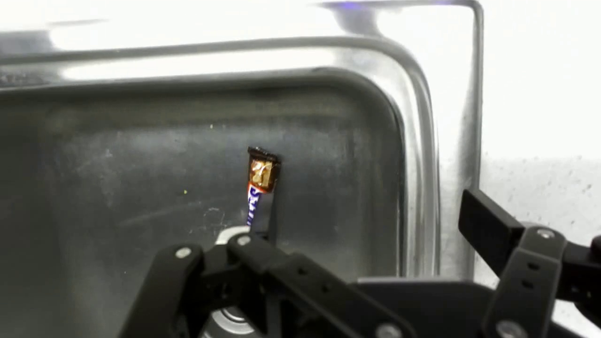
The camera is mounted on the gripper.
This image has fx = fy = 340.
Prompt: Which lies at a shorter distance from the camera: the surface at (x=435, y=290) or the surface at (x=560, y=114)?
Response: surface at (x=435, y=290)

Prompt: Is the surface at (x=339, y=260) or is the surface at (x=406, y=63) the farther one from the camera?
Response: surface at (x=339, y=260)

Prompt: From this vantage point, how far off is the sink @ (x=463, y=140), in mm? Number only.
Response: 232

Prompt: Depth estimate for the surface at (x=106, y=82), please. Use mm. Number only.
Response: 244

